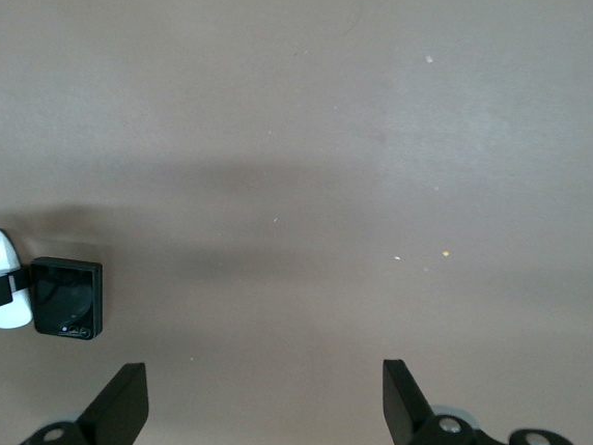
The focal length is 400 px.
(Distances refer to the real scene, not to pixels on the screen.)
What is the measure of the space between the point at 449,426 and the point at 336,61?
1.075 ft

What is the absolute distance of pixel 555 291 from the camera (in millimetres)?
379

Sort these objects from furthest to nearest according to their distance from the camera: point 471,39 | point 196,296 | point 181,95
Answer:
point 196,296 → point 181,95 → point 471,39

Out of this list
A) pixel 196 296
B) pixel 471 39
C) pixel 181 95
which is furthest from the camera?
pixel 196 296

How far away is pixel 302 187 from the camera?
0.387 m

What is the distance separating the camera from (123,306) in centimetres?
43.1

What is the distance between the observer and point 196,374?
0.436m

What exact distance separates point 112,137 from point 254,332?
0.246m

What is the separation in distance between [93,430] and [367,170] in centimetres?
31.3

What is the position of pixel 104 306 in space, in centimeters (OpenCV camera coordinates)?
(-21.0, 9.2, 43.4)

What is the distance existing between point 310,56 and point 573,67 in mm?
227

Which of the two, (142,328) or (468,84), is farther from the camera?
(142,328)

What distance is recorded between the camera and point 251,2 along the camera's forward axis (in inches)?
14.27

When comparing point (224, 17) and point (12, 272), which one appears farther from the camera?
point (12, 272)

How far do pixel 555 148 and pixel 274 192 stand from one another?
0.844ft

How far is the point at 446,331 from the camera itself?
397 millimetres

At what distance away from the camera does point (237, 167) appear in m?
0.391

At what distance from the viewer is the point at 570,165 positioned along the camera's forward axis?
35.8cm

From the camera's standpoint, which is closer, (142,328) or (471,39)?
(471,39)

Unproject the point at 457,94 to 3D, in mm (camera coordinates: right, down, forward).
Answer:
(144, -114, 358)

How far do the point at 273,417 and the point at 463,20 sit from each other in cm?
43.3

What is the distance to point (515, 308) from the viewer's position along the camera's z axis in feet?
1.266

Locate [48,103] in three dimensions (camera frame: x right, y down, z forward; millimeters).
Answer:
(-252, -121, 400)
